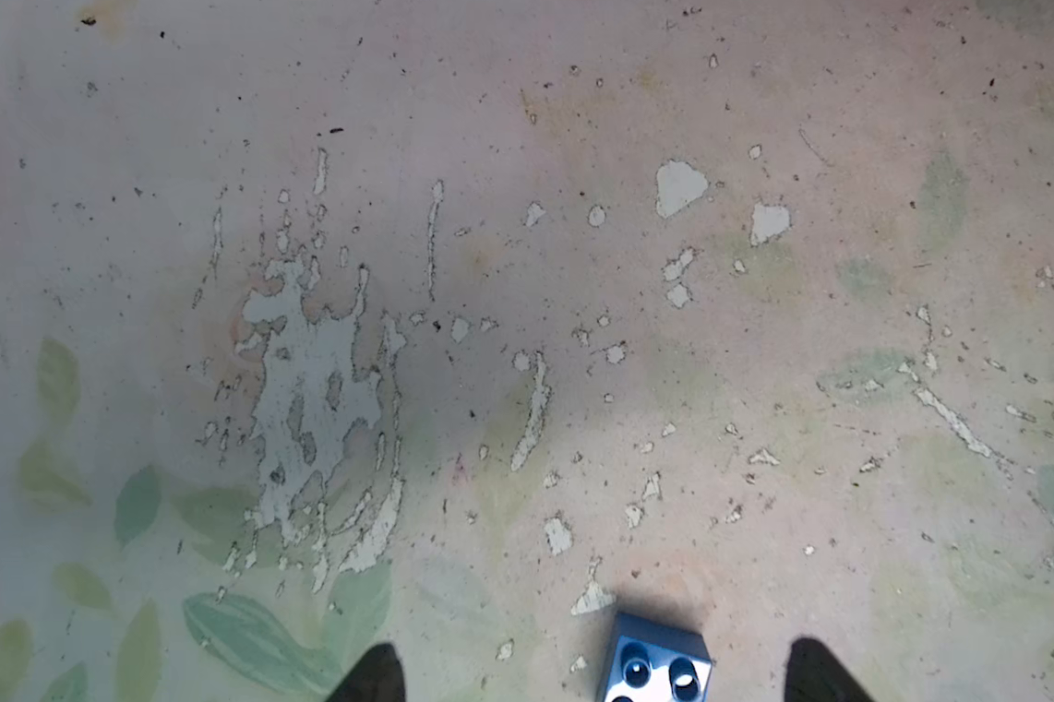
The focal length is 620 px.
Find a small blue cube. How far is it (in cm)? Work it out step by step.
Pixel: (659, 668)
Opposite edges: (606, 678), (704, 700)
Apparent span = sqrt((704 - 606)^2 + (700 - 678)^2) = 100 px
Actual span ≈ 3.2 cm
Distance from the camera = focal length * actual span / apparent span = 620 * 3.2 / 100 = 19.8 cm
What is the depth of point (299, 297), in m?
0.234
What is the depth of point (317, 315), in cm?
23.4
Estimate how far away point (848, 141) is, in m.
0.232
